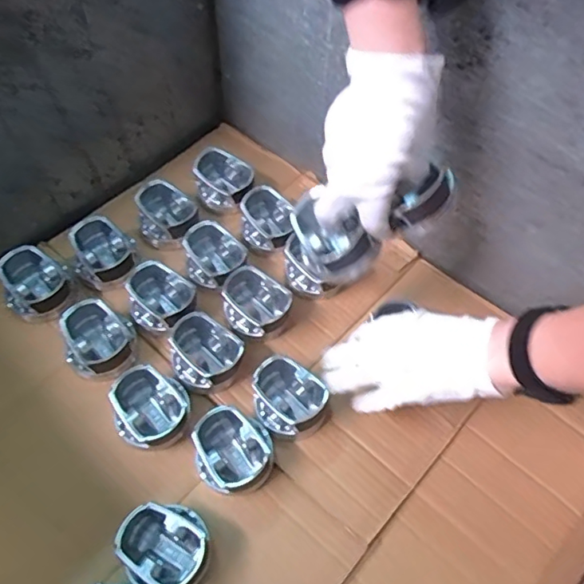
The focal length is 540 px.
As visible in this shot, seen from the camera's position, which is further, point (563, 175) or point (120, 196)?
point (120, 196)

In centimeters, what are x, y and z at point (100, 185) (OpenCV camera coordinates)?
(-25.0, -13.9, 70.4)

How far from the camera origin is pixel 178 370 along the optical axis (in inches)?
21.93

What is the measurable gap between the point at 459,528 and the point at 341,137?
0.38 meters

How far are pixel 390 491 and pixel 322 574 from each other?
100mm

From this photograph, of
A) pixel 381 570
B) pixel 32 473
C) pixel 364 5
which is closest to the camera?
pixel 364 5

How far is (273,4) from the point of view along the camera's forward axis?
583mm

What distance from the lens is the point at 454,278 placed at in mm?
655

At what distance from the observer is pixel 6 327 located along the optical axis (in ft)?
1.97

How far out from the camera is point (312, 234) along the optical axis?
485 mm

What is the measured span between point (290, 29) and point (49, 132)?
289 mm

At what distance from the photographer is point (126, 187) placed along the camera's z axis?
73.3cm

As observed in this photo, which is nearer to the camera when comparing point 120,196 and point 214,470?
point 214,470

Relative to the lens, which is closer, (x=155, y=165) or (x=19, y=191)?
(x=19, y=191)

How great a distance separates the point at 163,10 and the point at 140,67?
2.64 inches

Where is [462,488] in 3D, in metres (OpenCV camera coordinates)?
(0.168, 0.194, 0.526)

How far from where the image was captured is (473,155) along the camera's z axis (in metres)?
0.52

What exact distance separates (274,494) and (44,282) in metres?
0.35

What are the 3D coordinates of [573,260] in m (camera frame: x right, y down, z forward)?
(0.272, -0.030, 0.517)

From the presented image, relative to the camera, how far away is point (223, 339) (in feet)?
1.86

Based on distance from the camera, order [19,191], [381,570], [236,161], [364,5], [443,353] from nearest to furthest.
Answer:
[364,5] → [443,353] → [381,570] → [19,191] → [236,161]

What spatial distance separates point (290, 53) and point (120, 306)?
0.35 m

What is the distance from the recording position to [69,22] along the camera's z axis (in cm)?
53.9
